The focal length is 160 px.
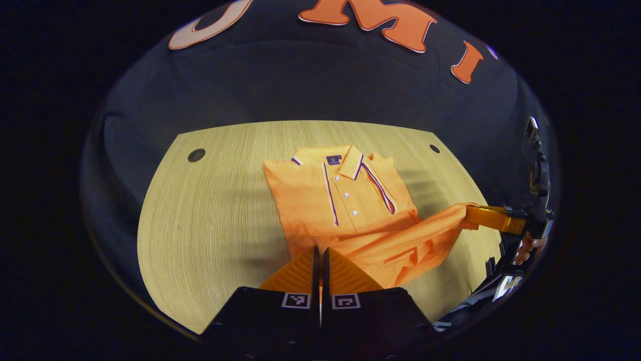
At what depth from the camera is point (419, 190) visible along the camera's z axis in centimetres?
37.3

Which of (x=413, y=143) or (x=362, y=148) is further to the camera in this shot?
(x=413, y=143)

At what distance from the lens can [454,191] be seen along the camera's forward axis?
39.5 cm

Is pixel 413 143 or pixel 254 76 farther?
pixel 413 143

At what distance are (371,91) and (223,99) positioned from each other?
1.507ft

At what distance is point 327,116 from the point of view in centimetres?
50.5

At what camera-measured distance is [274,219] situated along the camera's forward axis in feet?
0.94

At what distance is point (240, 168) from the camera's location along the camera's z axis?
35.8cm

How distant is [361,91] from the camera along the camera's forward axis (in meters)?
0.41

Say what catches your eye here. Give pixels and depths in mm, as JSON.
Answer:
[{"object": "table", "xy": [210, 215], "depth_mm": 266}, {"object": "shirt", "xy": [340, 200], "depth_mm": 324}]

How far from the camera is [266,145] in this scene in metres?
0.42

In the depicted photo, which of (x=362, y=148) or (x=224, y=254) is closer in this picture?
(x=224, y=254)

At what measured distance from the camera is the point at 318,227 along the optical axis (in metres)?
0.28

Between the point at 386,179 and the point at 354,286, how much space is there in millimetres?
335

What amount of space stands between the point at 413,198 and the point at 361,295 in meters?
0.36

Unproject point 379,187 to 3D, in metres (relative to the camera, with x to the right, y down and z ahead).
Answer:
(0.137, 0.007, 0.354)

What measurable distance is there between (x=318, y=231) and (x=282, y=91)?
0.43 metres

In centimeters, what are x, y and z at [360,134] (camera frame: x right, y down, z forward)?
(13.5, -19.0, 50.4)
